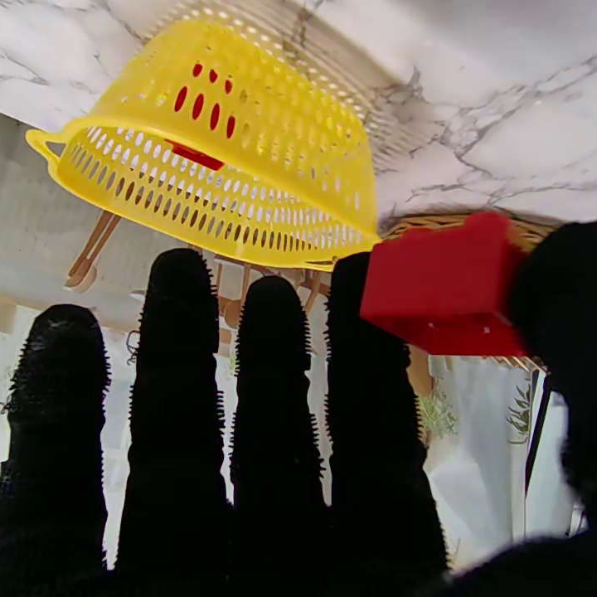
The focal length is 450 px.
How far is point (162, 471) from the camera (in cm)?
9.1
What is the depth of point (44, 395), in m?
0.09
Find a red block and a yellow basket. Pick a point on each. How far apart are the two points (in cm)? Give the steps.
Red block: at (440, 270), depth ≈ 8.4 cm
Yellow basket: at (208, 106), depth ≈ 17.0 cm
Gap across the image ≈ 8.7 cm
Depth gap = 17.0 - 8.4 = 8.6 cm
Straight-line distance = √(gap across the image² + depth gap²) = √(8.7² + 8.6²) = 12.2 cm
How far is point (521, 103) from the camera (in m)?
0.20
